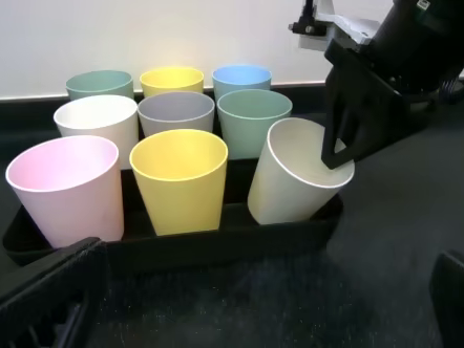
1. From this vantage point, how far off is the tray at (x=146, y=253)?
About 0.263m from the camera.
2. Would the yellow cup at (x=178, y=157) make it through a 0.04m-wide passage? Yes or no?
no
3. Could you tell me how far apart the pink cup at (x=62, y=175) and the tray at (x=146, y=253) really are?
0.098m
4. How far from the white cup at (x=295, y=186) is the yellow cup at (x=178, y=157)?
Best guess: 0.104m.
